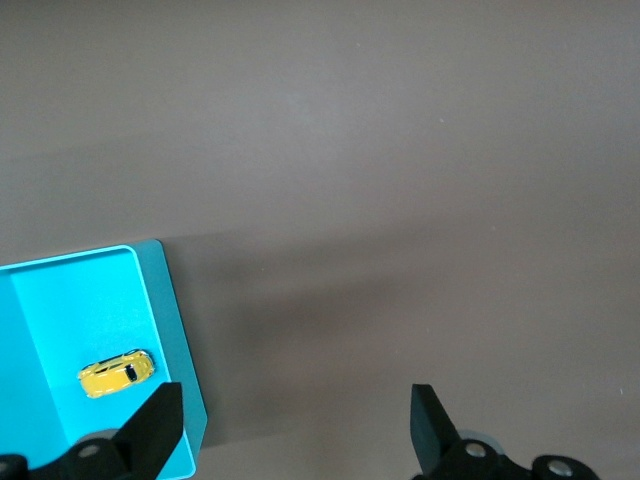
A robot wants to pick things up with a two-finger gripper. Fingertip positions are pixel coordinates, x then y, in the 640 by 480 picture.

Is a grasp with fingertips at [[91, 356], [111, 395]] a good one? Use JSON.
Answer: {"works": true}

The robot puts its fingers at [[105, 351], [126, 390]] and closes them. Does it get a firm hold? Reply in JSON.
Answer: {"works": true}

